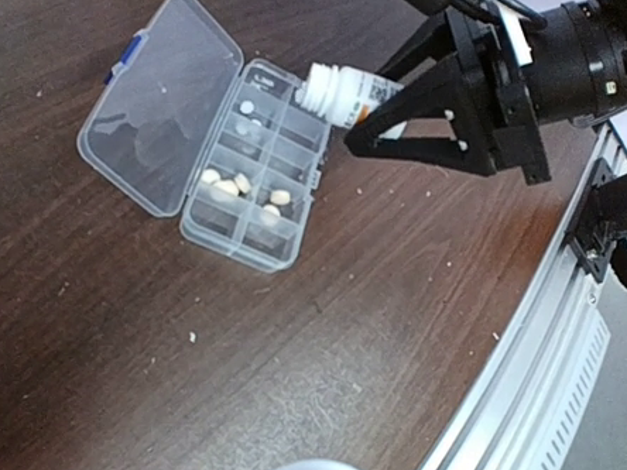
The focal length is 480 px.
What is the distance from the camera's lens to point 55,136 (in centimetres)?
22.9

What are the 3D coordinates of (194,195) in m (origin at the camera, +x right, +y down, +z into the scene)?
(-0.062, -0.021, 0.243)

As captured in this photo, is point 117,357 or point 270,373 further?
point 270,373

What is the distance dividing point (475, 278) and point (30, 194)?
0.998ft

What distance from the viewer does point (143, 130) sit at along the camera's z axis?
22.1cm

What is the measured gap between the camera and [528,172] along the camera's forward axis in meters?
0.211

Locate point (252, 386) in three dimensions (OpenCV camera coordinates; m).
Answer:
(-0.032, 0.078, 0.237)

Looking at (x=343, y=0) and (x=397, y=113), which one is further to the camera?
(x=343, y=0)

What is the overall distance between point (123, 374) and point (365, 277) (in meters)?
0.157

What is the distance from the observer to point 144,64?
22.4 centimetres

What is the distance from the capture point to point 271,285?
0.863ft

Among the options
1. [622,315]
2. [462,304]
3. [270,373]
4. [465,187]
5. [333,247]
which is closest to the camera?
[270,373]

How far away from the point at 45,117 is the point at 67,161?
31 millimetres

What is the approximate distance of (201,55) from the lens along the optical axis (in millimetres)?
258

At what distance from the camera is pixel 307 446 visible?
0.240 meters

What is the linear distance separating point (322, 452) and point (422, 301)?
0.407 ft

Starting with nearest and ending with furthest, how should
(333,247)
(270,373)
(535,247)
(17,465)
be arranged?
(17,465) → (270,373) → (333,247) → (535,247)

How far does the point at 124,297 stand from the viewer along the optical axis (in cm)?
22.1

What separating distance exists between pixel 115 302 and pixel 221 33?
0.170 metres

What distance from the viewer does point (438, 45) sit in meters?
0.234

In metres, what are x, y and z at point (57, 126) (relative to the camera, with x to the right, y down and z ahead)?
(-0.140, -0.062, 0.231)

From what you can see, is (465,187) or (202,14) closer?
(202,14)

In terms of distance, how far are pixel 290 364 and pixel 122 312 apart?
9.4cm
